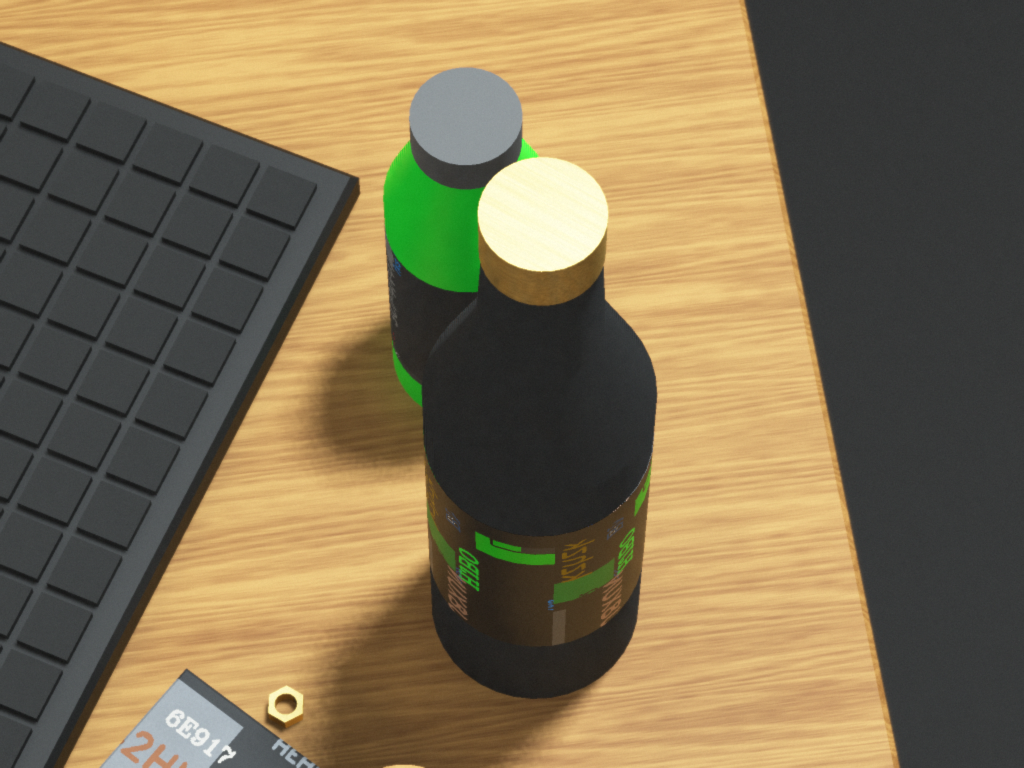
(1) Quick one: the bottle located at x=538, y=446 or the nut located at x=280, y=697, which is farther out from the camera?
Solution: the nut
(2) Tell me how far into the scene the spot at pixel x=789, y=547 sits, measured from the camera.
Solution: 1026 millimetres
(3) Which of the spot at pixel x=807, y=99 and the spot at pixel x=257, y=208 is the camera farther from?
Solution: the spot at pixel x=807, y=99
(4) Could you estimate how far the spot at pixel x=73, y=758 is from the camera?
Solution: 997 millimetres
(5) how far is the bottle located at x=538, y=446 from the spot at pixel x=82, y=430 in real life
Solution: 203 millimetres
